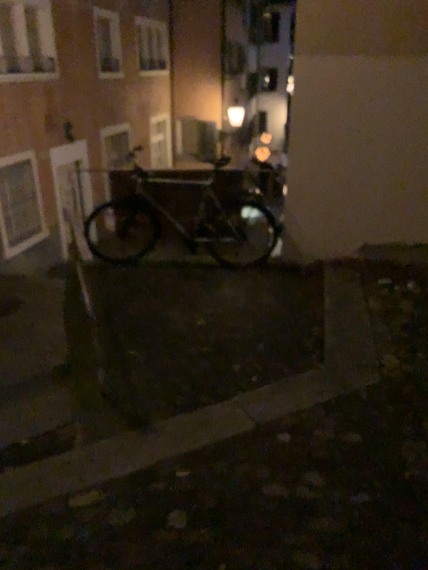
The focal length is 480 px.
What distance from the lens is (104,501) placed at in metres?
1.93

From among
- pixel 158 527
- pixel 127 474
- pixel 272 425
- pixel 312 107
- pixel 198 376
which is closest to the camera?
pixel 158 527

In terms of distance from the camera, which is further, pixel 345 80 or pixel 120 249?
pixel 120 249

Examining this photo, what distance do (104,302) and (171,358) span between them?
1030 millimetres

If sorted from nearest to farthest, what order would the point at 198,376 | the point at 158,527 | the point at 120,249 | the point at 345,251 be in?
1. the point at 158,527
2. the point at 198,376
3. the point at 345,251
4. the point at 120,249

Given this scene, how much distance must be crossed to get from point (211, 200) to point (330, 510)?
10.6ft

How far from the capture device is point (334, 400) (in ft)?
8.24

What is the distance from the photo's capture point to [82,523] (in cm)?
182

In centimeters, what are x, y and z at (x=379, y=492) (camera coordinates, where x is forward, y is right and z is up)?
(192, 66, -86)

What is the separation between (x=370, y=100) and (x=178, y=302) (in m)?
2.27

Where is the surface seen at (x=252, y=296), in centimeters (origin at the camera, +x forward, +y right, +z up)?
(401, 32, -15)

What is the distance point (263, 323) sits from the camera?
357 centimetres

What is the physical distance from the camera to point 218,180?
4574mm

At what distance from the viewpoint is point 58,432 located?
2484 millimetres

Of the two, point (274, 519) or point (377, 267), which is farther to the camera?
point (377, 267)

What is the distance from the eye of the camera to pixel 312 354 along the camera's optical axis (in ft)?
10.2

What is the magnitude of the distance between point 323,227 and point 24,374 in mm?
3039

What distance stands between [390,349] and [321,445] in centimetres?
105

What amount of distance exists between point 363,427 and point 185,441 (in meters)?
0.86

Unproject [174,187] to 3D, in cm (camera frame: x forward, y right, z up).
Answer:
(459, -38, 88)

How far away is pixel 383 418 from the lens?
2371 mm

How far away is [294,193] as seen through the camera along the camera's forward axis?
4.32 m

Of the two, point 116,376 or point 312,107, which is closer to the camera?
point 116,376
